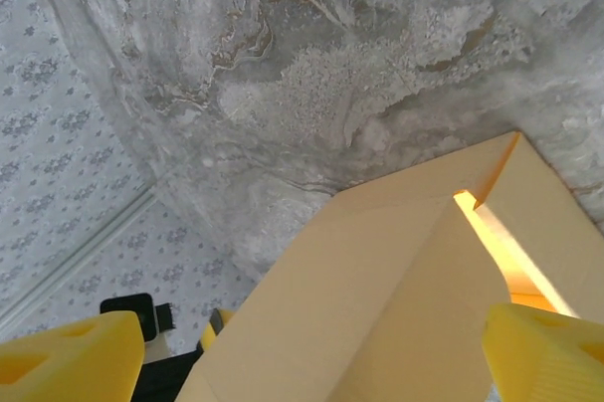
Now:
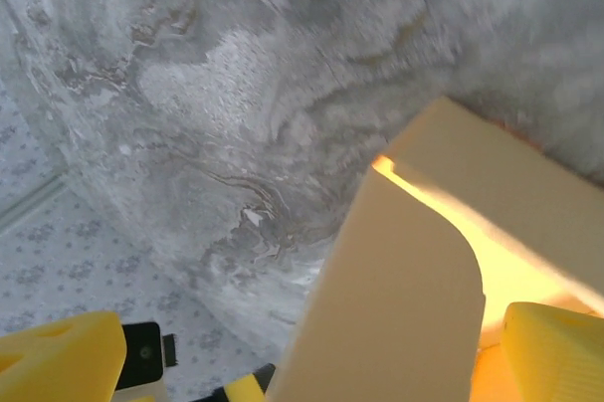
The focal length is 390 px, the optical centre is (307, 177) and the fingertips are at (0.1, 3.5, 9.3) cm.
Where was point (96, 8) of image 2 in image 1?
[180, 40]
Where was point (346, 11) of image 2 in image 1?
[414, 23]
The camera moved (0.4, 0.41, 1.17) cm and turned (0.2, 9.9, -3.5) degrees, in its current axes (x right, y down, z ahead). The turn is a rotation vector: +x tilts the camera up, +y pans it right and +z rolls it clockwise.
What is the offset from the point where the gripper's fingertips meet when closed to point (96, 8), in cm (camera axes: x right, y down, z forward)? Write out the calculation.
Match in image 1: (180, 40)
Lens distortion: small, but the shift is too small to rely on once the turn is undone
Depth by eye ≈ 24.4 cm
Right of the camera ≈ -13.4 cm
Down from the camera ≈ -10.7 cm
Offset = (right, down, depth) - fingertips = (-13.4, -10.7, 24.4) - (0.1, 3.5, 9.3) = (-13.5, -14.2, 15.1) cm
Would closing now pinch that exact spot? no
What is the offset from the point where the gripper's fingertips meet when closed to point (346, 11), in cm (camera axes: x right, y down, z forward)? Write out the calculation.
Match in image 1: (414, 23)
Lens distortion: small
Without the rotation = (414, 23) rotated by (-0.2, -9.9, 3.5) degrees = (353, 34)
Disparity in y = 34 - 11 = 23 px
Pixels from centre = 34 - 177 = -143 px
Depth = (focal length · move down - pixels from centre · move ahead) / disparity = (390 · 0.41 - (-143) · 1.17) / 23 = (159.9 - (-167.31)) / 23 = 327.21 / 23 = 14.2 cm
Right of the camera = (x - centre x) · depth / focal length = (346 - 307) · 14.2 / 390 = 1.4 cm
Down from the camera = (y - centre y) · depth / focal length = (11 - 177) · 14.2 / 390 = -6.0 cm
Offset = (right, down, depth) - fingertips = (1.4, -6.0, 14.2) - (0.1, 3.5, 9.3) = (1.3, -9.5, 4.9) cm
Would closing now pinch that exact spot? no
